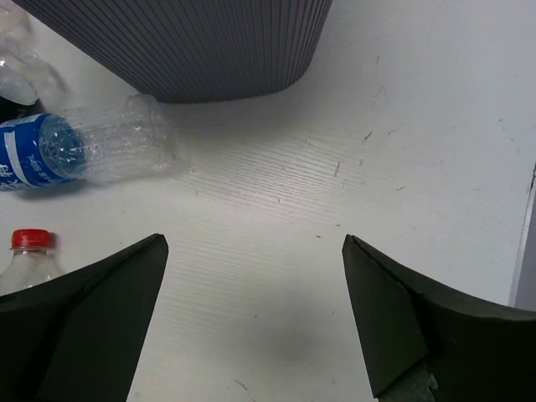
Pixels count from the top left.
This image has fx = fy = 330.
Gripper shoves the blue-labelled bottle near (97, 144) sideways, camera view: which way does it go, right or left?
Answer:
left
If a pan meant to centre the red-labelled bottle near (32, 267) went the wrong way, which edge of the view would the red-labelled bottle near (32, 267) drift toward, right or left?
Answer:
left
